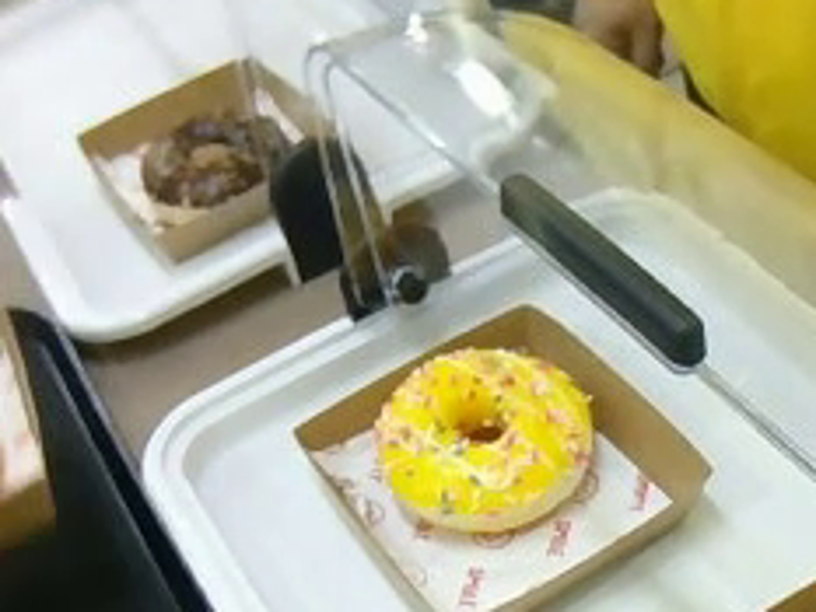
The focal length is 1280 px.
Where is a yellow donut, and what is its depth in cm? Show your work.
Position in the image: (485, 431)
Endpoints: (376, 442), (593, 442)
Apparent size = 593 - 376 = 217 px
Real size ≈ 9.6 cm
Depth = focal length × real size / apparent size = 1280 × 9.6 / 217 = 56.6 cm
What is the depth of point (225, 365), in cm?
69.0
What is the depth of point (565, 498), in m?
0.559
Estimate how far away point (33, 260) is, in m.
0.732
